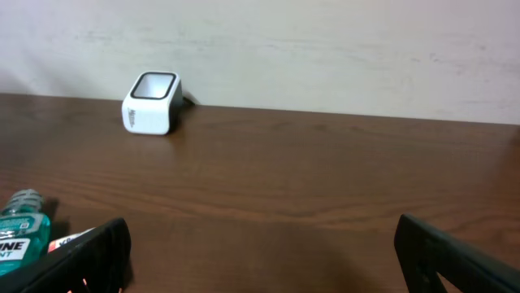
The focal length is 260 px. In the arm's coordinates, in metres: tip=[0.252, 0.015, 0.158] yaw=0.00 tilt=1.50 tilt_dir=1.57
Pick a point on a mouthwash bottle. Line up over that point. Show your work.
Mouthwash bottle: pixel (24, 222)
Where the gripper would land: below the picture
Offset right in the picture: about -0.226 m
Offset up in the picture: about 0.119 m
Picture right, in the arm's axes = (cos(yaw), sin(yaw)) = (cos(0.00), sin(0.00)) = (1.000, 0.000)
Picture up, in the arm's axes = (-sin(yaw), cos(yaw)) = (0.000, 1.000)
Move = offset right * picture right + offset up * picture up = -0.226 * (1.000, 0.000) + 0.119 * (0.000, 1.000) = (-0.226, 0.119) m
Goal = tip + move = (0.252, 0.015) + (-0.226, 0.119) = (0.026, 0.134) m
Distance to move = sqrt((-0.226)^2 + 0.119^2) = 0.255 m
Lined up before the move (within 0.02 m)? 0.255 >= 0.02, so no
